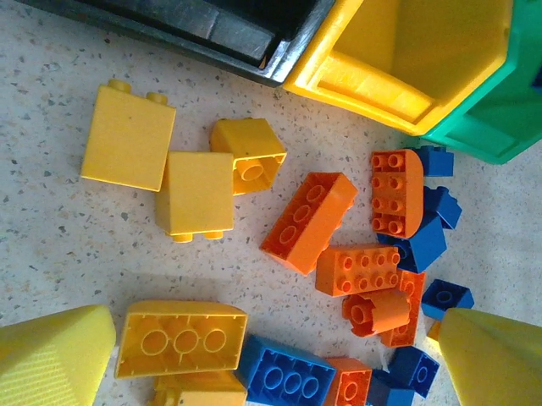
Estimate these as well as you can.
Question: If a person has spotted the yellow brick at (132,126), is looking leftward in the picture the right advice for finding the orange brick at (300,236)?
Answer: no

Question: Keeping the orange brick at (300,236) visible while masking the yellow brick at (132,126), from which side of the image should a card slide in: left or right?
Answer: left

